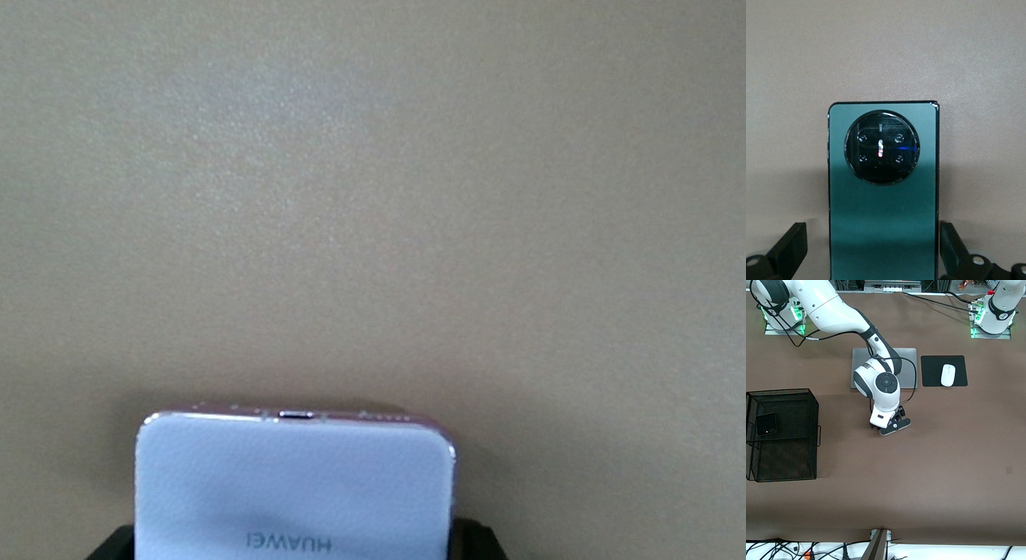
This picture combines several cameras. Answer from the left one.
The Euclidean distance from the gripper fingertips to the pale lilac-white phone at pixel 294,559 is 40 millimetres.
